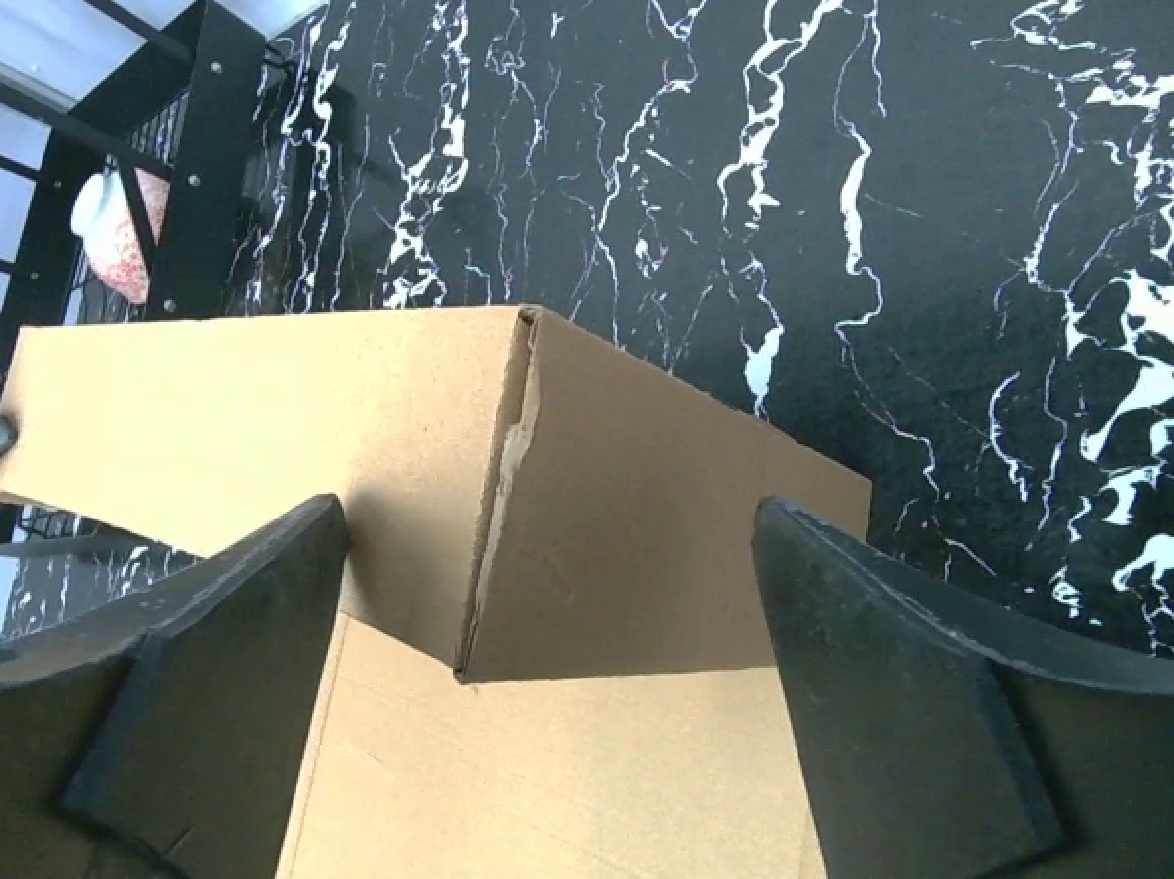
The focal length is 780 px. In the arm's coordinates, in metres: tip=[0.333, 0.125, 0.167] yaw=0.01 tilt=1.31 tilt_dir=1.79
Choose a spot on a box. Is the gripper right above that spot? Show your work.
Box: at (552, 502)
Going straight down, the gripper lands at: (548, 514)
Offset right in the picture: about 0.007 m
Offset up in the picture: about 0.000 m
Picture right, in the arm's axes = (cos(yaw), sin(yaw)) = (cos(0.01), sin(0.01)) = (1.000, 0.010)
Picture up, in the arm's axes = (-sin(yaw), cos(yaw)) = (-0.010, 1.000)
Move = offset right * picture right + offset up * picture up = 0.007 * (1.000, 0.010) + 0.000 * (-0.010, 1.000) = (0.007, 0.000) m
Goal = tip + move = (0.333, 0.125) + (0.007, 0.000) = (0.340, 0.125) m
Length of the move = sqrt(0.007^2 + 0.000^2) = 0.007 m
Lined up (within 0.02 m)? 0.007 < 0.02, so yes
